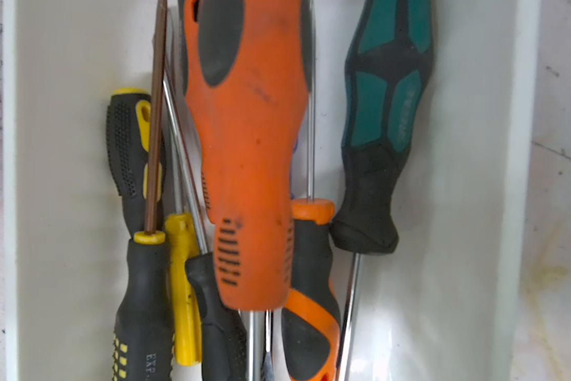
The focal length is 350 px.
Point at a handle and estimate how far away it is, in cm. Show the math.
Location: (145, 330)
Opposite edges: (114, 340), (172, 342)
Span in the image = √((172 − 114)² + (342 − 340)²) = 58 px
Physical span ≈ 2.5 cm
Depth = focal length × physical span / span in the image = 350 × 2.5 / 58 = 15.1 cm
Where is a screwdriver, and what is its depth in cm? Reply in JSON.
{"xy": [389, 56], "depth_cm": 12.9}
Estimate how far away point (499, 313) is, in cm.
9.7
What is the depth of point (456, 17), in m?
0.125
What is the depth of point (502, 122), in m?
0.097
